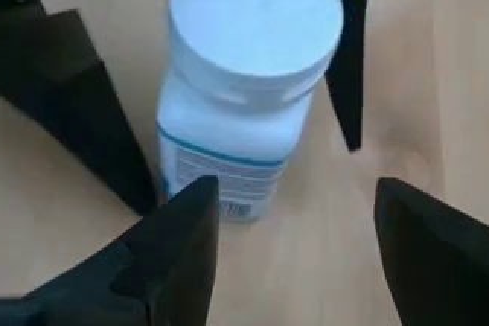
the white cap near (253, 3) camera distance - 11 centimeters
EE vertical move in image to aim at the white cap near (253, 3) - up
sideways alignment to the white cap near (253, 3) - left: 1 centimeter
